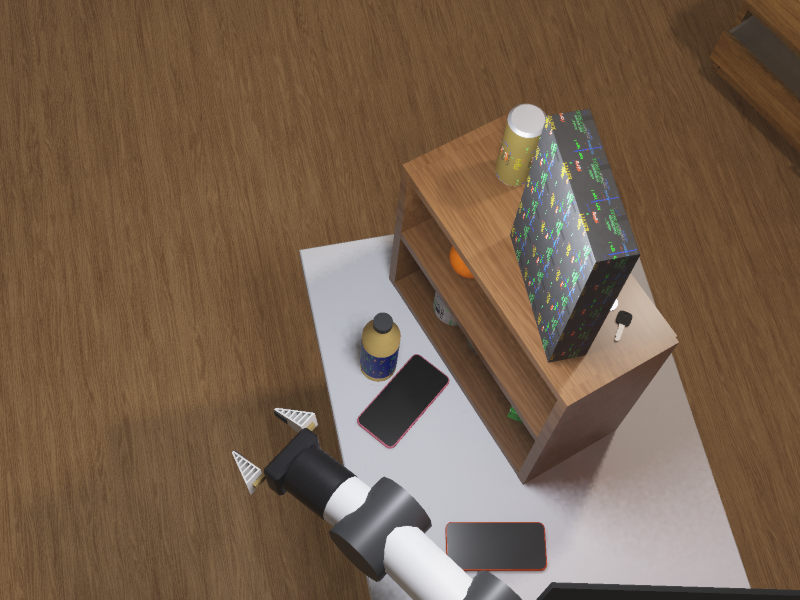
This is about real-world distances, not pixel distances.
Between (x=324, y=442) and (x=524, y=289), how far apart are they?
3.764ft

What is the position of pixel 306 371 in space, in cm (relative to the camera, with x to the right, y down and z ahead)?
(-21.5, 16.4, 269.5)

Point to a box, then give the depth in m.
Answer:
(572, 236), 1.335 m

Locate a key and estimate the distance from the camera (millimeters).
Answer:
[622, 322], 1567 millimeters

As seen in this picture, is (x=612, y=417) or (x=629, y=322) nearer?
(x=629, y=322)

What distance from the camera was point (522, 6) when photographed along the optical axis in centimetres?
317.2

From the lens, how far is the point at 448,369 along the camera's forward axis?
192.3cm

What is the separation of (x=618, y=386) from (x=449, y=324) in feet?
1.35

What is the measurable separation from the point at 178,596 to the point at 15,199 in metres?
1.05

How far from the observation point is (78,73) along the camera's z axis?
299.7 cm

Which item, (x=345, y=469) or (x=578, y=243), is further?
(x=345, y=469)

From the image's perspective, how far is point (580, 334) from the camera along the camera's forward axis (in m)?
1.47

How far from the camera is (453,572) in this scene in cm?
148.1

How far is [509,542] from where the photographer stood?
1803 mm

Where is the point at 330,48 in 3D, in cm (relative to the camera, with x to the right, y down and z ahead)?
(-18.3, -66.1, 307.6)

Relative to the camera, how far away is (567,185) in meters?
1.32

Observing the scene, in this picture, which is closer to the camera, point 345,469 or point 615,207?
point 615,207

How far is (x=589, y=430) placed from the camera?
176.3 centimetres

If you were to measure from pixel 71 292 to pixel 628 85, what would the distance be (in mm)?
1515
